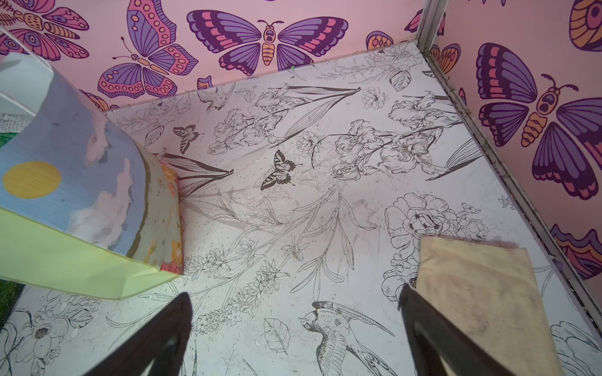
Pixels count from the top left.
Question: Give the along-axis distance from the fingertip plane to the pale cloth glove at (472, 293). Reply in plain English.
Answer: 124 millimetres.

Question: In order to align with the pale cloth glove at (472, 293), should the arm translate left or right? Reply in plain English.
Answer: Should be right.

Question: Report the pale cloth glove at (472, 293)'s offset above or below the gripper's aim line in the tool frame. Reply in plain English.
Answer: Move the gripper 151 millimetres down.

